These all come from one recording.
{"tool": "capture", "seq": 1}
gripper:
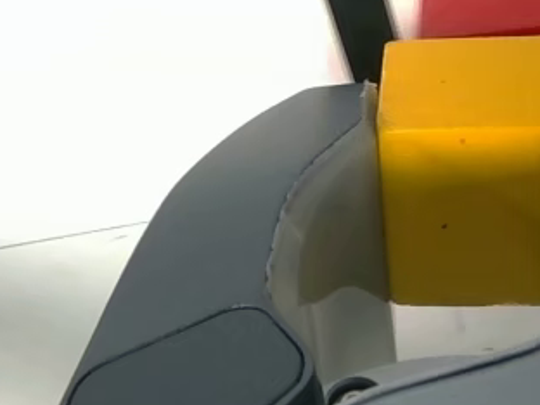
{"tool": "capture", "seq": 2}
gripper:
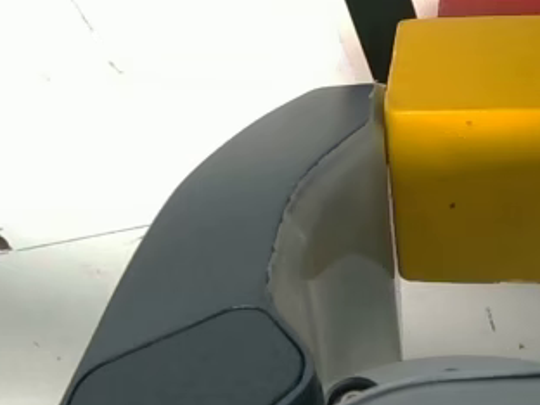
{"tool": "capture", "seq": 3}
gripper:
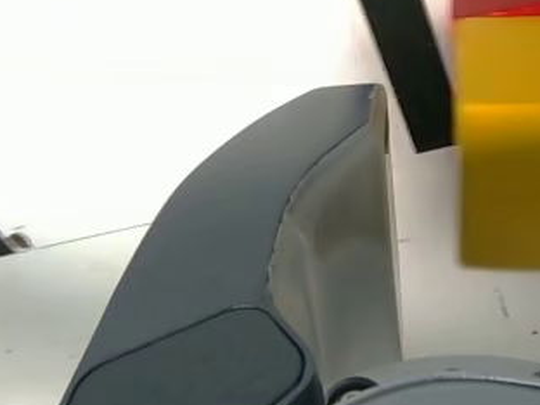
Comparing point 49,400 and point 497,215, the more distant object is point 49,400.
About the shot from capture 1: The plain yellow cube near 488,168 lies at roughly 10.3 centimetres from the camera.
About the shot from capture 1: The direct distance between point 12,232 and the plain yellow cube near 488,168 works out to 21.7 centimetres.
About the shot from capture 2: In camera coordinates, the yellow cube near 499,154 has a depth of 10.4 centimetres.
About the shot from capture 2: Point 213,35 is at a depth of 20.2 centimetres.
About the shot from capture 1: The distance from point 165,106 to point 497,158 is 14.5 centimetres.
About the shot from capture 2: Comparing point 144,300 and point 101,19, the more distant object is point 101,19.
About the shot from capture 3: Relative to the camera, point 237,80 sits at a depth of 21.7 centimetres.
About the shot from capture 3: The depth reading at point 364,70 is 20.4 centimetres.
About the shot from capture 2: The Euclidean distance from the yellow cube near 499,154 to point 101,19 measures 14.3 centimetres.
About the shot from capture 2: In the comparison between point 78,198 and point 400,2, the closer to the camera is point 400,2.
